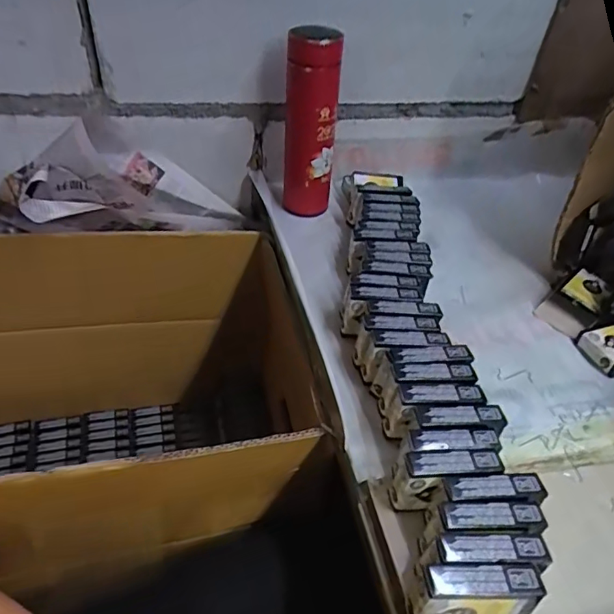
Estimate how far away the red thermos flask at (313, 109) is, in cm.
66.5
